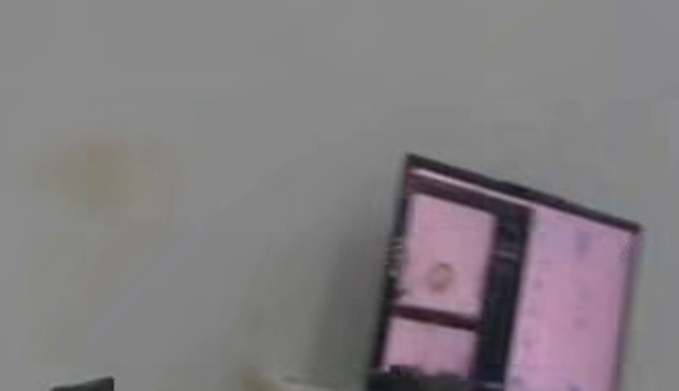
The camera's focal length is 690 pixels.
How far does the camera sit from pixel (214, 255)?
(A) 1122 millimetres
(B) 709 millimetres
B
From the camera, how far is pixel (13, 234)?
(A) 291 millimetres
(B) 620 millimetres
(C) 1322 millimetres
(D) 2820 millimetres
B
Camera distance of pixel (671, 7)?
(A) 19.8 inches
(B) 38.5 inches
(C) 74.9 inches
B
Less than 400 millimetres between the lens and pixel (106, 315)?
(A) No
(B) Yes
A
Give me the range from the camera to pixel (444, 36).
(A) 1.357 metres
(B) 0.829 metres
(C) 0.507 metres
B
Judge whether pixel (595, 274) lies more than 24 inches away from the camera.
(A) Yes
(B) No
A
